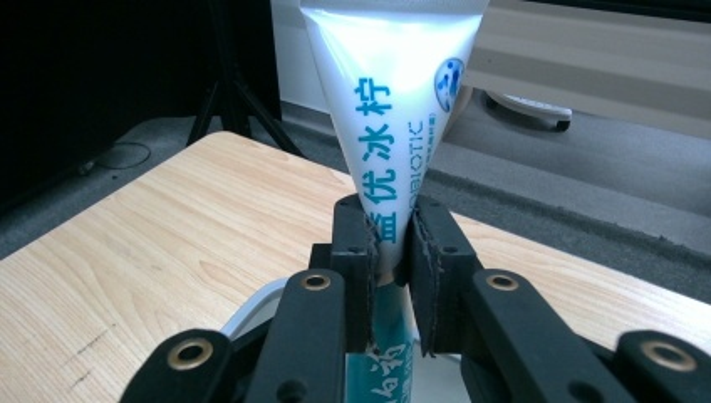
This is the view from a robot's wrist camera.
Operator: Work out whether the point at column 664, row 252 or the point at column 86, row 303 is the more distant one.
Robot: the point at column 664, row 252
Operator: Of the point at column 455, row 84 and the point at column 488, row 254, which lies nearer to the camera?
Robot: the point at column 455, row 84
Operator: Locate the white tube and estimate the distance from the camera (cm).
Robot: column 394, row 109, 8.0 centimetres
